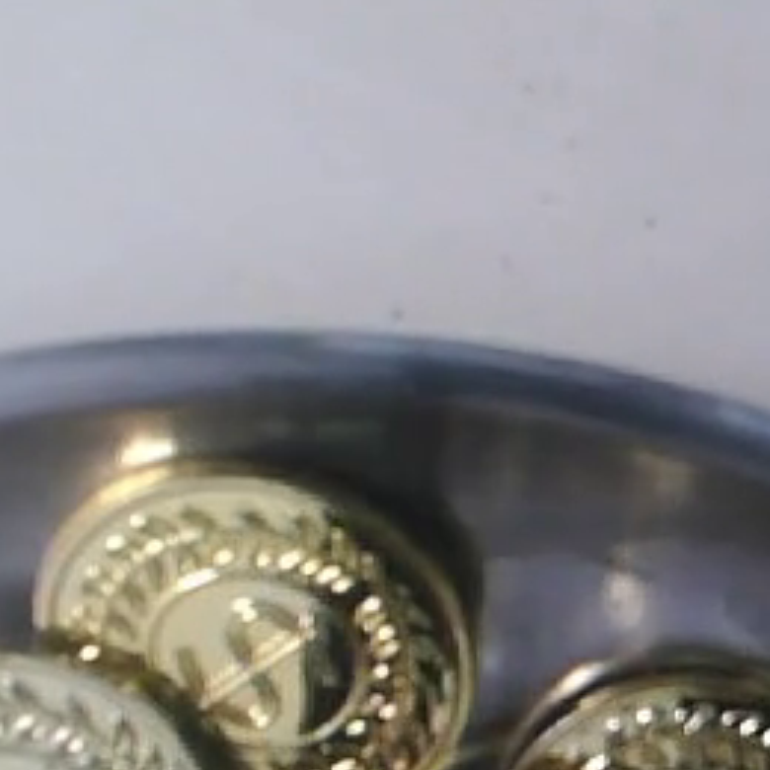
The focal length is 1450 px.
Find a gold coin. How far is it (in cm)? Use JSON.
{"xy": [270, 593], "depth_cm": 11.4}
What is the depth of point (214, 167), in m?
0.108
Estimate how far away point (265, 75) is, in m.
0.106
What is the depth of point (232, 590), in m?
0.114
